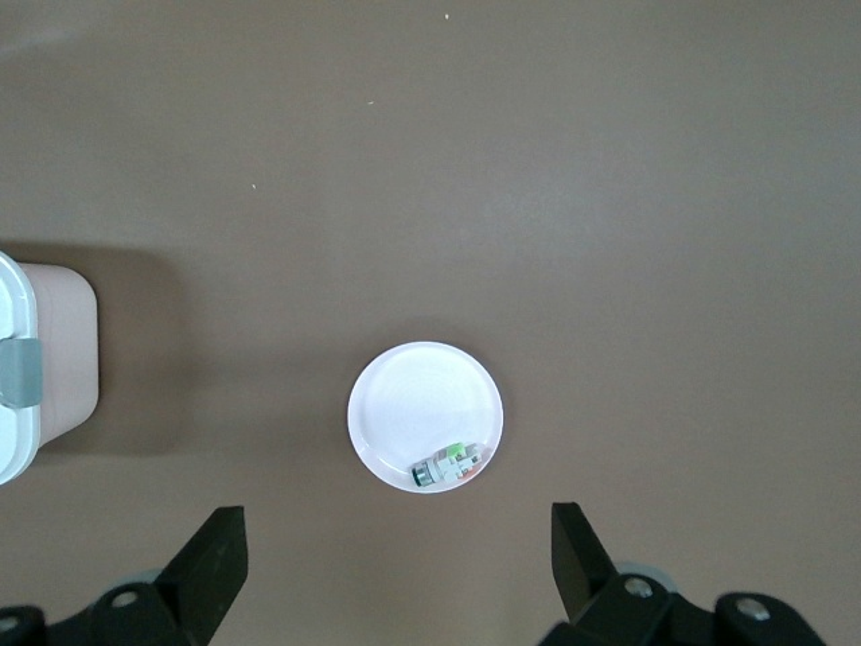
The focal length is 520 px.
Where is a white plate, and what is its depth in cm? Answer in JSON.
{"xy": [423, 397], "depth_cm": 63.0}
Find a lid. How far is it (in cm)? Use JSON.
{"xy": [19, 333], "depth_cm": 47.8}
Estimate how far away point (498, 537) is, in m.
0.65
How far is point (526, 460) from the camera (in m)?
0.64
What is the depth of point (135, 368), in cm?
63.1
